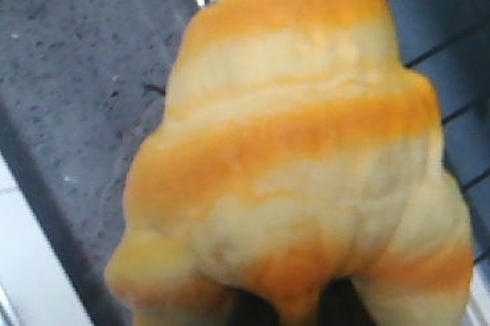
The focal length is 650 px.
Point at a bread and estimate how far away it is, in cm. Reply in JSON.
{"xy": [288, 174], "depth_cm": 11.2}
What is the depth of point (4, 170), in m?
0.212
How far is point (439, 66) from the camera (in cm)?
29.0
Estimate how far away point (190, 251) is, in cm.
11.4
